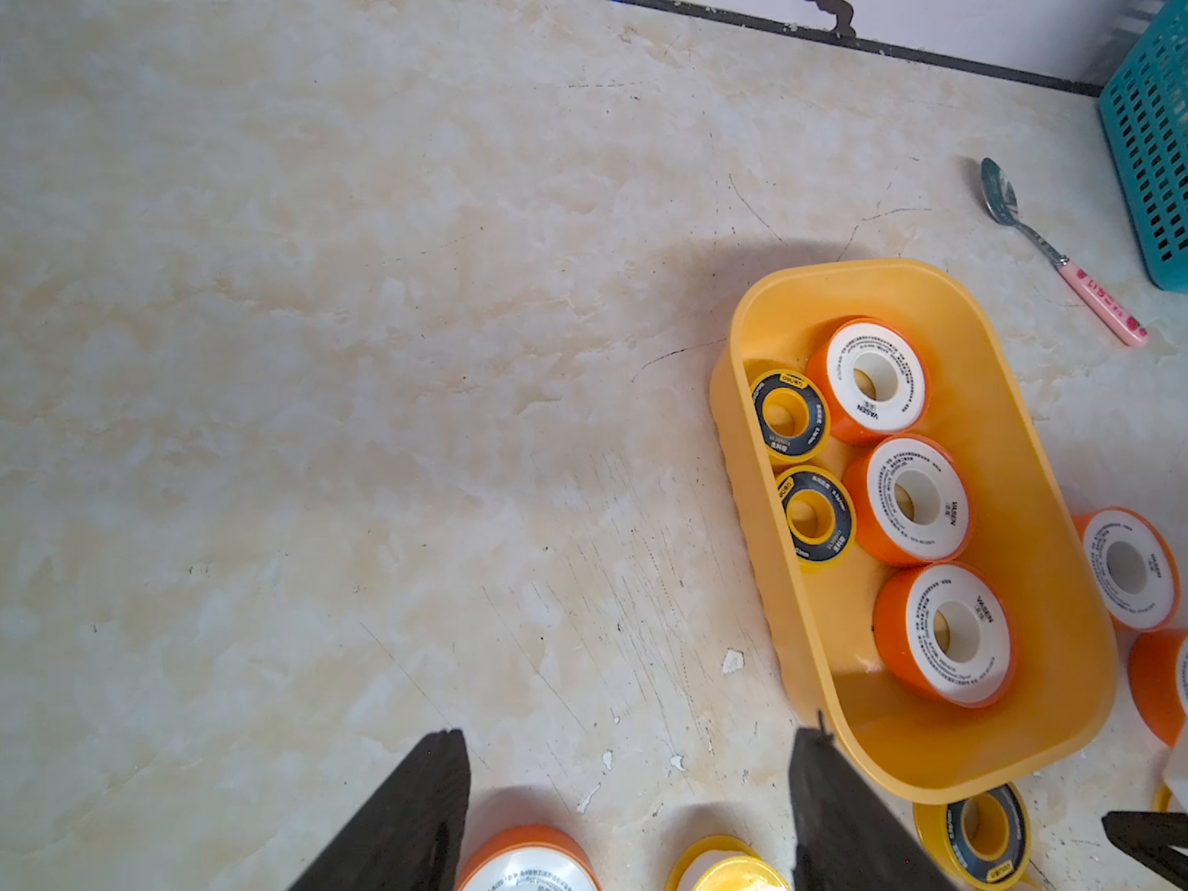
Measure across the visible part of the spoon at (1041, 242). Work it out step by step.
Actual size ~ 16.5 cm
Edges: (981, 175), (1134, 347)
Size in pixels = sqrt((1134 - 981)**2 + (347 - 175)**2) = 230 px
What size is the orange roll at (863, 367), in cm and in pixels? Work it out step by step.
Actual size ~ 6.8 cm
Edges: (845, 322), (891, 434)
Size in pixels = sqrt((891 - 845)**2 + (434 - 322)**2) = 121 px
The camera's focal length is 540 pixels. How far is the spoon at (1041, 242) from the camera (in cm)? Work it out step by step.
Depth = focal length * actual size / size in pixels = 540 * 16.5 / 230 = 38.7 cm
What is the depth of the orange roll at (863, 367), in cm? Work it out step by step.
Depth = focal length * actual size / size in pixels = 540 * 6.8 / 121 = 30.3 cm
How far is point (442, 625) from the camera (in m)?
0.264
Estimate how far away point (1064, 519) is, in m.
0.284
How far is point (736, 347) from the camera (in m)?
0.268
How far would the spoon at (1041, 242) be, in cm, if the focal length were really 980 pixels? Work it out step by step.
Depth = focal length * actual size / size in pixels = 980 * 16.5 / 230 = 70.3 cm
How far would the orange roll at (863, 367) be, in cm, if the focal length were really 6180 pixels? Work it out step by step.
Depth = focal length * actual size / size in pixels = 6180 * 6.8 / 121 = 347.3 cm
